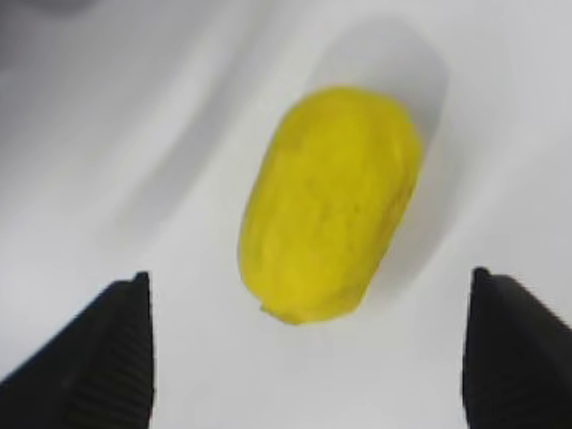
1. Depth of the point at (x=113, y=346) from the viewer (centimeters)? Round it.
10 centimeters
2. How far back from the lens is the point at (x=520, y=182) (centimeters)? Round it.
23 centimeters
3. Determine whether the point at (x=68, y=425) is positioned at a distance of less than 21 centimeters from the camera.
yes
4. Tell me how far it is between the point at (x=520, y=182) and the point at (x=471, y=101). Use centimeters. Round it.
3 centimeters
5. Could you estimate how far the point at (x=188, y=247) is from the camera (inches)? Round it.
10 inches
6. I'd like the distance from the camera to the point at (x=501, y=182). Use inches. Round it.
9 inches
